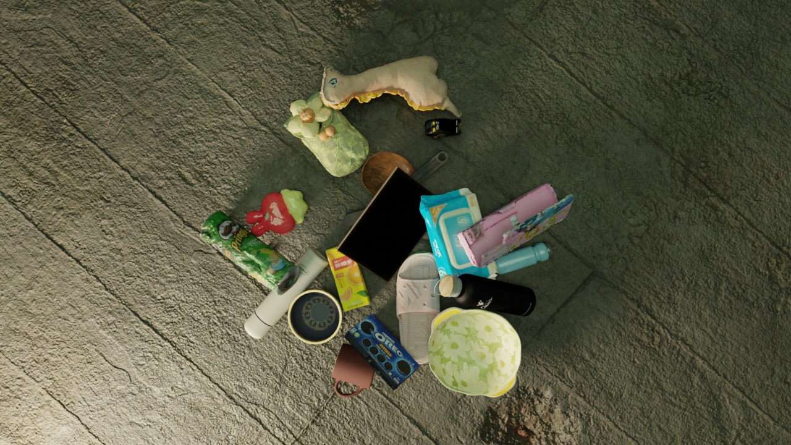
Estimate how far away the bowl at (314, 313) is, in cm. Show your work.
Edges: (313, 289), (313, 344)
Real span parallel to the image plane ≈ 11.7 cm
Span in the image = 344 - 289 = 55 px
Focal length ≈ 570 px
Distance from the camera = focal length · real span / span in the image = 570 · 11.7 / 55 = 121.3 cm
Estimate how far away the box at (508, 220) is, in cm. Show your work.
Edges: (467, 257), (573, 195)
Real span parallel to the image plane ≈ 24.0 cm
Span in the image = √((573 - 467)² + (257 - 195)²) = 123 px
Distance from the camera = focal length · real span / span in the image = 570 · 24.0 / 123 = 111.2 cm
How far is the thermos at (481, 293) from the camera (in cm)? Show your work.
Edges: (438, 286), (536, 302)
Real span parallel to the image plane ≈ 19.6 cm
Span in the image = √((536 - 438)² + (302 - 286)²) = 99 px
Distance from the camera = focal length · real span / span in the image = 570 · 19.6 / 99 = 112.8 cm
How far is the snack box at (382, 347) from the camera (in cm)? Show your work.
Edges: (356, 323), (407, 377)
Real span parallel to the image plane ≈ 15.2 cm
Span in the image = √((407 - 356)² + (377 - 323)²) = 74 px
Distance from the camera = focal length · real span / span in the image = 570 · 15.2 / 74 = 117.1 cm
